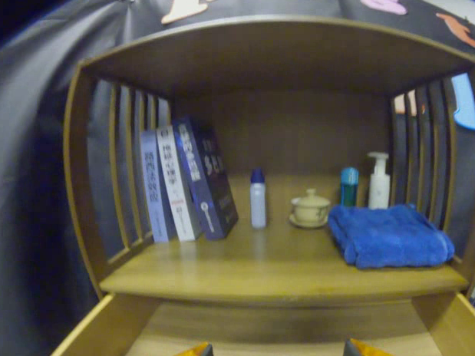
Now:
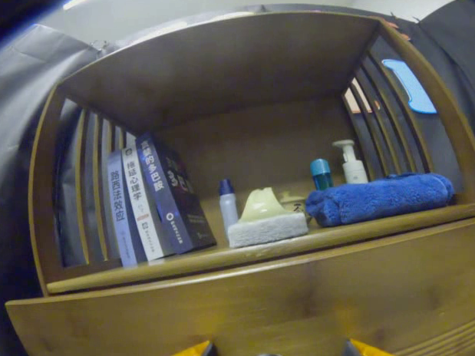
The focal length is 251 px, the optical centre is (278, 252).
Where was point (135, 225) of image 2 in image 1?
[169, 208]
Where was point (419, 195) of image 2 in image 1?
[422, 260]
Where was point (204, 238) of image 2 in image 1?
[230, 220]
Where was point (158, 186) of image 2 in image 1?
[195, 175]
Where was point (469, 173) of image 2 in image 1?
[469, 252]
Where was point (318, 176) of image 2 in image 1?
[346, 185]
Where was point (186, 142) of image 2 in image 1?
[222, 113]
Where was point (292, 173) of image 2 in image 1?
[324, 164]
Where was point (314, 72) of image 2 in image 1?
[376, 76]
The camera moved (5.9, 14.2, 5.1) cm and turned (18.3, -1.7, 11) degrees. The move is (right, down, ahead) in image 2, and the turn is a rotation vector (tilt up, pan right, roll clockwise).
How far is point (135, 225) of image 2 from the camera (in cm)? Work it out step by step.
In image 1: (169, 208)
Lens distortion: too large to triangulate
Depth by eye ≈ 39.7 cm
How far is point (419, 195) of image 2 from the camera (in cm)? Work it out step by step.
In image 1: (422, 260)
Lens distortion: too large to triangulate
Depth by eye ≈ 25.2 cm
